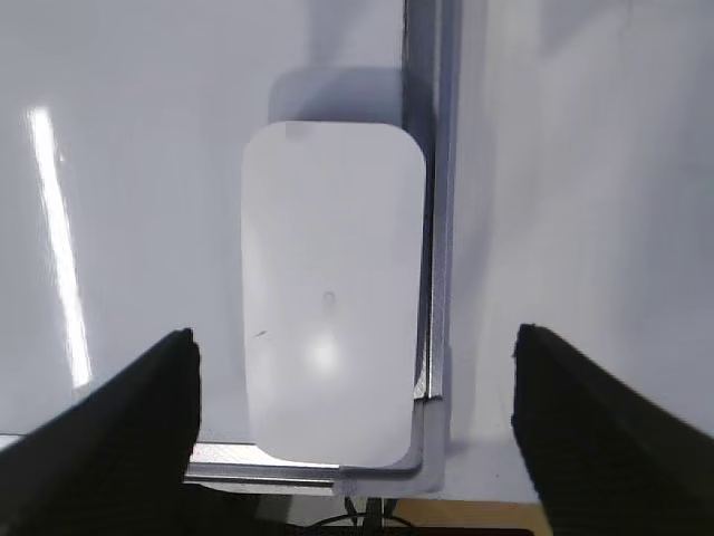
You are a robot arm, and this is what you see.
deeper of the spot at (40, 410) and the eraser at (333, 296) ... the spot at (40, 410)
nearer of the spot at (594, 182) and the spot at (673, 472) ... the spot at (673, 472)
farther item, the blackboard at (134, 222) vs the spot at (105, 411) ... the blackboard at (134, 222)
camera-to-spot at (279, 457) distance ... 0.211 m
estimated depth of the spot at (527, 65) ... 0.204 m
the spot at (426, 315) range from camera ... 0.230 m
